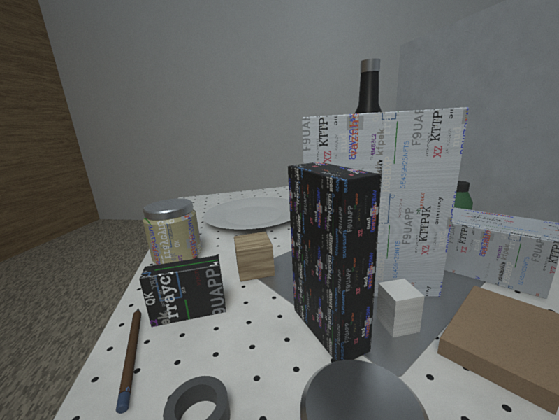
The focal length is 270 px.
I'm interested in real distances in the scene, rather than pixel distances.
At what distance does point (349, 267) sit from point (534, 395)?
17.1 cm

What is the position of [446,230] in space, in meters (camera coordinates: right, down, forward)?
(0.191, 0.024, 0.312)

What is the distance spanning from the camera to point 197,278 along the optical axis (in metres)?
0.315

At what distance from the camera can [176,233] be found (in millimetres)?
438

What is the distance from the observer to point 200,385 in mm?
226

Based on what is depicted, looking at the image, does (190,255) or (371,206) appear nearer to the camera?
(371,206)

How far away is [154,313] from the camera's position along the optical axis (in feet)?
1.036

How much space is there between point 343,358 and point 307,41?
2825mm

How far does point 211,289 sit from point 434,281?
272 millimetres

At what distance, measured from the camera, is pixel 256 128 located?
285.5cm

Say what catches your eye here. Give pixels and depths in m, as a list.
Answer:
- block [254, 256]: 0.389 m
- pen [128, 365]: 0.259 m
- plate [249, 213]: 0.686 m
- box [504, 250]: 0.340 m

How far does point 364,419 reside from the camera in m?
0.177

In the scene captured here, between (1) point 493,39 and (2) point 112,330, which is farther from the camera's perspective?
(1) point 493,39

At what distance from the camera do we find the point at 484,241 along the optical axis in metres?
0.351

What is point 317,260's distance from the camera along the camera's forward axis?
254 mm

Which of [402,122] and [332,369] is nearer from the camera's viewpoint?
[332,369]

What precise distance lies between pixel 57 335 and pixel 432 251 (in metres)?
2.071

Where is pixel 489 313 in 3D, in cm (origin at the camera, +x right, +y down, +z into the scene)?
(21.8, 10.7, 28.3)
